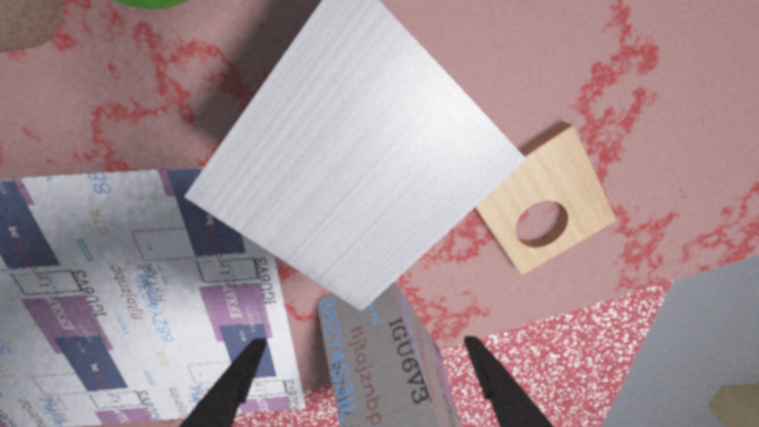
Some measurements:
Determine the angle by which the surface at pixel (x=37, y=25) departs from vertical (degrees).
4

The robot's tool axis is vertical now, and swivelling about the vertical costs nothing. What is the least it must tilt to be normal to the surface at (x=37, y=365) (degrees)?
0

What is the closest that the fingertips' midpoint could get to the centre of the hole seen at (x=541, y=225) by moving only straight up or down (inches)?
4.4

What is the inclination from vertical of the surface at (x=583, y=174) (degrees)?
90

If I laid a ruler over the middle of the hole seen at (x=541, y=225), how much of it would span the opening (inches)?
1.3

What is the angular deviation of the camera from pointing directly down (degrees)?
26

